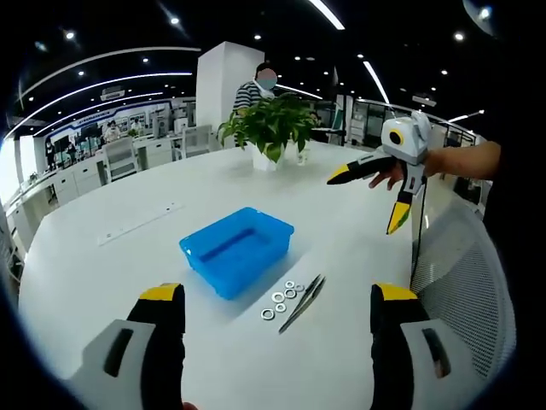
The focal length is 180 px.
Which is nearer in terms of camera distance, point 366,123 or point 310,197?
point 310,197

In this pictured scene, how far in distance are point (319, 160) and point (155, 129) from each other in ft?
9.914

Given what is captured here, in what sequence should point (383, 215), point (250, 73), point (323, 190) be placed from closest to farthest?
point (383, 215) < point (323, 190) < point (250, 73)

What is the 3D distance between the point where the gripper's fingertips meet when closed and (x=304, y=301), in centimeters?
15.1

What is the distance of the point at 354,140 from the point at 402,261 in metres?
6.323

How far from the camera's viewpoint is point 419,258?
1.040ft

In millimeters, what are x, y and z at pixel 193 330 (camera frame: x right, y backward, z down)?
(-111, -179, 165)

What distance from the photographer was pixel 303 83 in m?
4.672

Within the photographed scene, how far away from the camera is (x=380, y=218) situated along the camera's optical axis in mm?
459

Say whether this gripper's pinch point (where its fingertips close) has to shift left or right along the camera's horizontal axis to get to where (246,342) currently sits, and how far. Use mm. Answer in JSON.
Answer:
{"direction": "left", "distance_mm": 42}

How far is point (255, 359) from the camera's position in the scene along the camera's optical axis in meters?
0.156

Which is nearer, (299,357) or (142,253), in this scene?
(299,357)

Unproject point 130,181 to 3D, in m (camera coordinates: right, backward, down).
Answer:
(-0.709, -0.658, -0.119)

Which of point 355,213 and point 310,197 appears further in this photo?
point 310,197

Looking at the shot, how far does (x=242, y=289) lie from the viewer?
0.249m

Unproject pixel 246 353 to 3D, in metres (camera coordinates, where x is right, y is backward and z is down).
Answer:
(-0.037, -0.162, 0.177)

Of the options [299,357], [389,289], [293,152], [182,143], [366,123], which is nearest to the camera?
[389,289]

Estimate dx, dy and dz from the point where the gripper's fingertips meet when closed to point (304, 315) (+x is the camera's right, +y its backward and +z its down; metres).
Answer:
(0.034, -0.100, 0.093)

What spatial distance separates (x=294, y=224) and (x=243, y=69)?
11.631ft

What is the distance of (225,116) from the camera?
2.844m

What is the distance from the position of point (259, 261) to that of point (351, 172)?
201 millimetres

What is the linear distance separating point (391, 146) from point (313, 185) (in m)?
0.407

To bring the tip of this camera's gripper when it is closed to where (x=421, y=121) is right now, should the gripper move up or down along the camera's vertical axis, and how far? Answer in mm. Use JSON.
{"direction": "up", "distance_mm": 187}

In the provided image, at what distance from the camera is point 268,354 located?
163 mm

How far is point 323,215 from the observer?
1.522 feet

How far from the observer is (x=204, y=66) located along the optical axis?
2599 millimetres

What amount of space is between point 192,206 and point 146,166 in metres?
2.356
